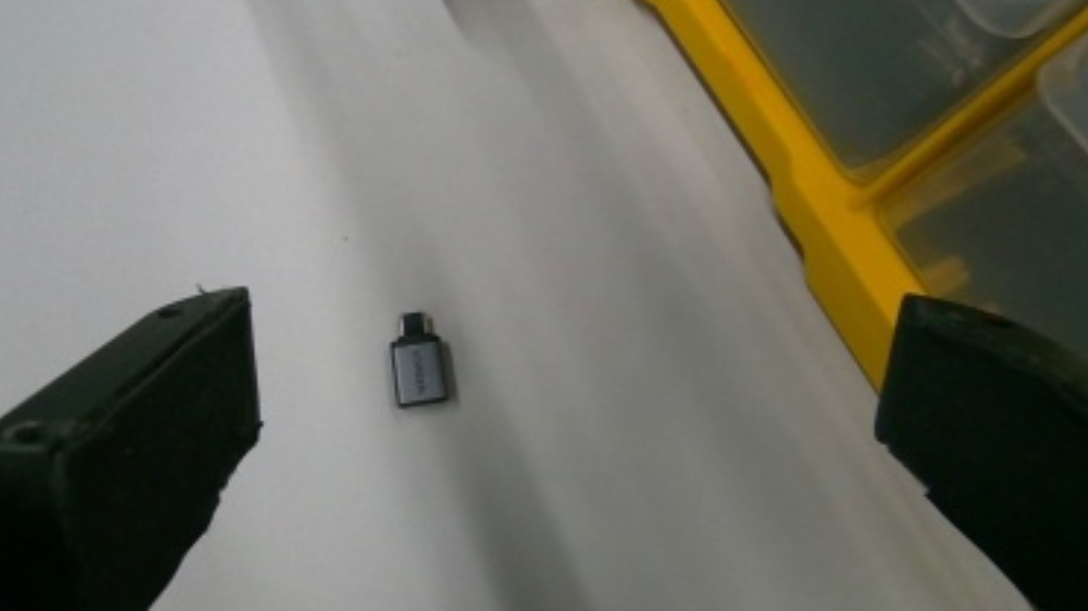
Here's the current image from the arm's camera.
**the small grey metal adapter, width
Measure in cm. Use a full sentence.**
The true width of the small grey metal adapter is 1.5 centimetres.

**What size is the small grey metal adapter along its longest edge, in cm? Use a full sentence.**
The longest visible dimension of the small grey metal adapter is 2.7 centimetres.

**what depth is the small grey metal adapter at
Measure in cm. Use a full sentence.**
From where the picture was taken, the small grey metal adapter is about 17.8 centimetres away.

